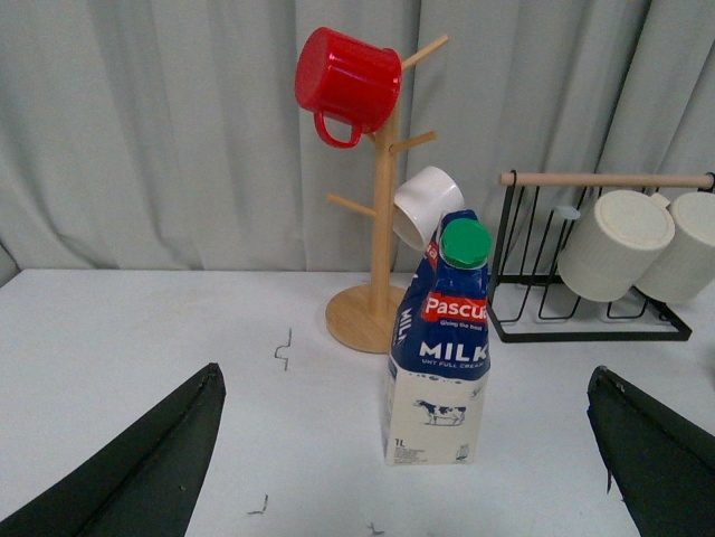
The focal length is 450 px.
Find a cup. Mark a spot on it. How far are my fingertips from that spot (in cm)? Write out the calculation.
Where the fingertips would meet: at (396, 369), depth ≈ 10.2 cm
Cup: at (349, 78), depth ≈ 35.9 cm
Forward = object depth - fingertip depth = 35.9 - 10.2 = 25.7 cm
Right of the fingertips ≈ -1.6 cm
Down from the fingertips ≈ -18.0 cm
Straight-line distance = sqrt(forward^2 + right^2 + down^2) = sqrt(25.7^2 + (-1.6)^2 + (-18.0)^2) = 31.4 cm
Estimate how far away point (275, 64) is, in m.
0.47
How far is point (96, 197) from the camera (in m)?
0.55
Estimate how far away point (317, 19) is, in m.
0.44
